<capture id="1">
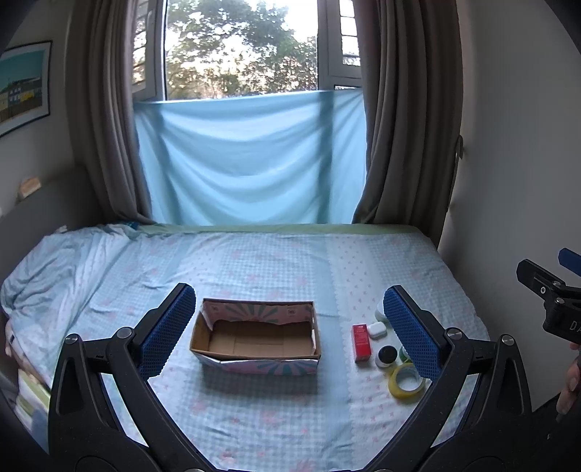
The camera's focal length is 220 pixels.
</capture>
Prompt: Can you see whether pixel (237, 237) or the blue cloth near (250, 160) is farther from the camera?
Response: blue cloth near (250, 160)

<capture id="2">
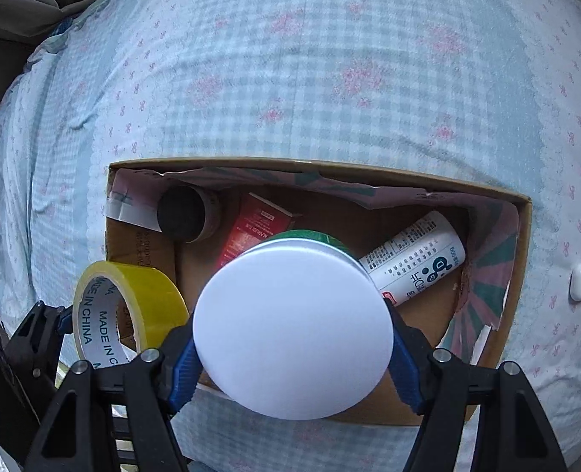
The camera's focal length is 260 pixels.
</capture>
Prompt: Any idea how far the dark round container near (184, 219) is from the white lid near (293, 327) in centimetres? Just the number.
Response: 18.7

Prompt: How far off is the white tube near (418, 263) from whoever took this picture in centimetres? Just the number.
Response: 17.1

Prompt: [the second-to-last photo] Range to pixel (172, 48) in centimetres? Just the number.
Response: 83.3

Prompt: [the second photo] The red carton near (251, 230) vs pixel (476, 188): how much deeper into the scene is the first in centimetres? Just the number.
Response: 9.9

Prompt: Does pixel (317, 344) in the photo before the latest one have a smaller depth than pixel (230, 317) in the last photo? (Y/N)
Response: N.

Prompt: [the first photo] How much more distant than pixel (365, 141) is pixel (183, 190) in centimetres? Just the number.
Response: 16.1

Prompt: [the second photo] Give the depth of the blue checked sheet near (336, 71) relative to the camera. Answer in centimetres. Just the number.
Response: 21.4

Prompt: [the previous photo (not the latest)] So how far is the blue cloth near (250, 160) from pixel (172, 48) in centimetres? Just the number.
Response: 85.5

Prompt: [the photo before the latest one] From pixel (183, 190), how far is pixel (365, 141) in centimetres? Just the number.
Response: 106.7

